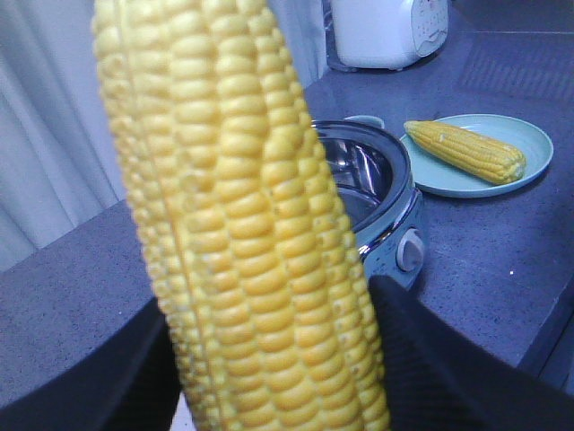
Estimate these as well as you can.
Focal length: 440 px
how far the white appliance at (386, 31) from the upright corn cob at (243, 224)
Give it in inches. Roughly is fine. about 35 in
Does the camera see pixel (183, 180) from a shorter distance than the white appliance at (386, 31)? yep
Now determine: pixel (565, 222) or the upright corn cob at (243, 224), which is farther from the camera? pixel (565, 222)
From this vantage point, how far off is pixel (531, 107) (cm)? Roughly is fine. about 68 cm
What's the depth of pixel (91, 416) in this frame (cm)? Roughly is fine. about 6 cm
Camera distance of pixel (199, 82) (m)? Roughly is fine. about 0.08 m
